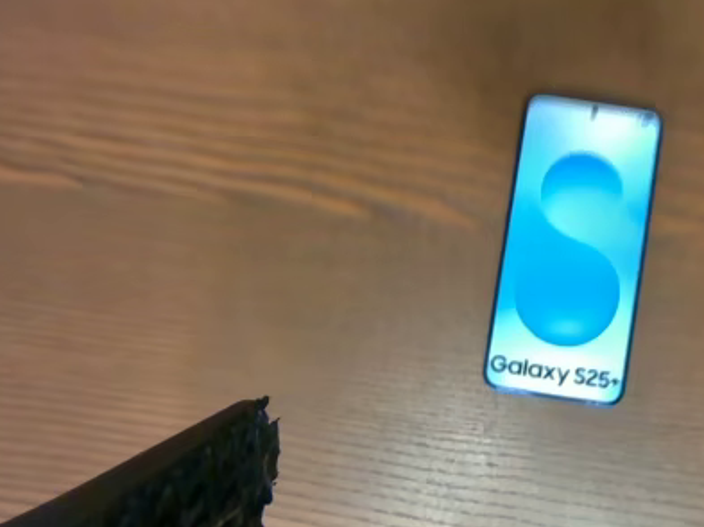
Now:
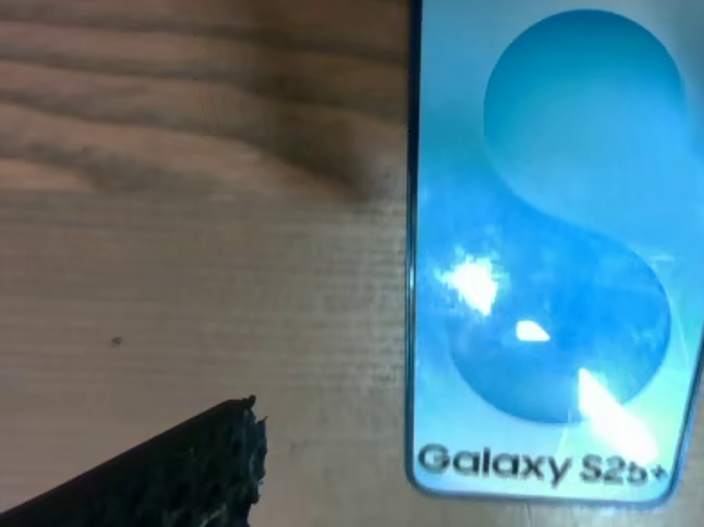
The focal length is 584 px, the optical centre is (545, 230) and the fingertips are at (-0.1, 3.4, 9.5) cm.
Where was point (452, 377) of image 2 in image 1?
[514, 316]
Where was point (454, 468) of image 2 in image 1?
[508, 371]
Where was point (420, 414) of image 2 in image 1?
[495, 337]
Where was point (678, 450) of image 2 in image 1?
[624, 368]
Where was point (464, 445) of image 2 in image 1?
[515, 357]
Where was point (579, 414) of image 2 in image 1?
[574, 341]
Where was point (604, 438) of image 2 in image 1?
[587, 357]
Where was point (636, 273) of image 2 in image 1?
[603, 265]
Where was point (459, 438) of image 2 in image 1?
[513, 352]
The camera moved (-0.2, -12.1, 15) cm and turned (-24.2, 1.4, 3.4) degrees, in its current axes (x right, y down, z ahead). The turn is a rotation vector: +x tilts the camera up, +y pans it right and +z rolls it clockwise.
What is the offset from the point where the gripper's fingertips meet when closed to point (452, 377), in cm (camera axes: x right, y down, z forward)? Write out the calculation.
In image 1: (514, 316)
Lens distortion: small
Without the rotation = (514, 316) rotated by (24.2, -1.4, -3.4) degrees = (496, 67)
Shift in y = 67 − 377 = -310 px
Pixels from centre = 67 − 230 = -163 px
Depth = (focal length × move down − pixels from centre × move ahead) / shift = (584 × (-12.1) − (-163) × 15) / (-310) = (-7066.4 − (-2445)) / (-310) = -4621.4 / (-310) = 14.9 cm
Right of the camera = (x − centre x) × depth / focal length = (452 − 545) × 14.9 / 584 = -2.4 cm
Down from the camera = (y − centre y) × depth / focal length = (377 − 230) × 14.9 / 584 = 3.8 cm
From the fingertips = (right, down, depth) − fingertips = (-2.4, 3.8, 14.9) − (-0.1, 3.4, 9.5) = (-2.3, 0.4, 5.4) cm
Between the fingers? no
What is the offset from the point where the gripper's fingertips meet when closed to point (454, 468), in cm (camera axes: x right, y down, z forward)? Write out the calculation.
In image 1: (508, 371)
Lens distortion: small
Without the rotation = (508, 371) rotated by (24.2, -1.4, -3.4) degrees = (495, 123)
Shift in y = 123 − 468 = -345 px
Pixels from centre = 123 − 230 = -107 px
Depth = (focal length × move down − pixels from centre × move ahead) / shift = (584 × (-12.1) − (-107) × 15) / (-345) = (-7066.4 − (-1605)) / (-345) = -5461.4 / (-345) = 15.8 cm
Right of the camera = (x − centre x) × depth / focal length = (454 − 545) × 15.8 / 584 = -2.5 cm
Down from the camera = (y − centre y) × depth / focal length = (468 − 230) × 15.8 / 584 = 6.4 cm
From the fingertips = (right, down, depth) − fingertips = (-2.5, 6.4, 15.8) − (-0.1, 3.4, 9.5) = (-2.4, 3.0, 6.3) cm
Between the fingers? no
